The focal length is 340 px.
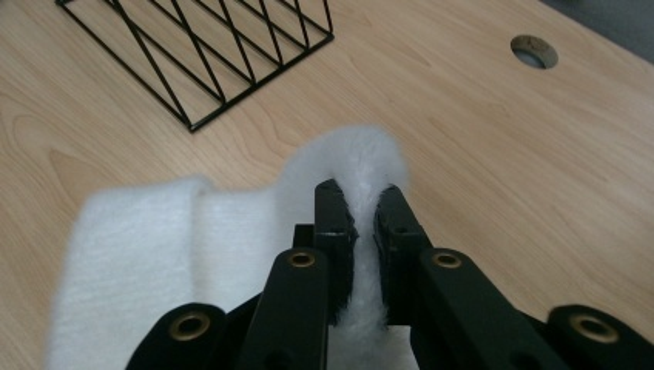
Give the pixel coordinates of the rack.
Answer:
[209,53]

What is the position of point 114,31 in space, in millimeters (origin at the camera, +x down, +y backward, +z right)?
(-134, -290, -185)

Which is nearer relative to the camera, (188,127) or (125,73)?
(188,127)

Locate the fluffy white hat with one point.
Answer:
(145,255)

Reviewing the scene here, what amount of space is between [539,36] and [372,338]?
38.9cm

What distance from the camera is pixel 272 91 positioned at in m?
0.277

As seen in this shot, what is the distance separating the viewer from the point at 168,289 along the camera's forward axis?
0.194 metres

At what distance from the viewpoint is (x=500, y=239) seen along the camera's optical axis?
238mm

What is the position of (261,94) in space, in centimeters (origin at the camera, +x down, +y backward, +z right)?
(-7.3, -27.4, -5.3)

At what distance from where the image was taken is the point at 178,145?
0.244m

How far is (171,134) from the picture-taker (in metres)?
0.248

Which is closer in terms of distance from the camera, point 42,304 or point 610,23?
point 42,304

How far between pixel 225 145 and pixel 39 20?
0.211 metres

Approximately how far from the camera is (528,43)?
34.7cm

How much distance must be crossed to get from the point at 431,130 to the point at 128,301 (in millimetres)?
244

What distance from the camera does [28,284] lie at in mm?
193

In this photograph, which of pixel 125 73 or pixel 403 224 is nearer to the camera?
pixel 403 224

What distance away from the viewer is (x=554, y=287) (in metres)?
0.226

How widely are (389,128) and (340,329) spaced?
209 millimetres
